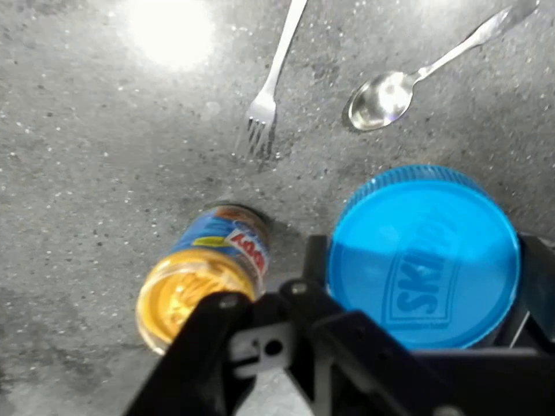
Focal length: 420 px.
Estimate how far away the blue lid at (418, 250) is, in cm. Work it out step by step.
Actual size ≈ 7.2 cm
Endpoints: (349, 205), (508, 310)
Size in pixels = √((508 - 349)² + (310 - 205)²) = 191 px
Depth = focal length × actual size / size in pixels = 420 × 7.2 / 191 = 15.8 cm
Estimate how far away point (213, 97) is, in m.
0.343
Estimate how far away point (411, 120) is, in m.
0.354
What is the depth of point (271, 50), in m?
0.333
